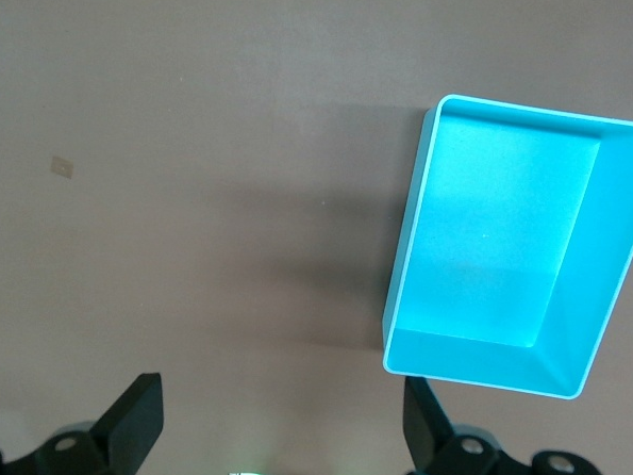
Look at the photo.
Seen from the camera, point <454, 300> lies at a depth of 57 centimetres.
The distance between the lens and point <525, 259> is 55 centimetres.
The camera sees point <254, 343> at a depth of 60 centimetres.
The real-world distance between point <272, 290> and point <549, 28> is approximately 47 centimetres.
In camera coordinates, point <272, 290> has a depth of 58 centimetres.
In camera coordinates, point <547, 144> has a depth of 51 centimetres.
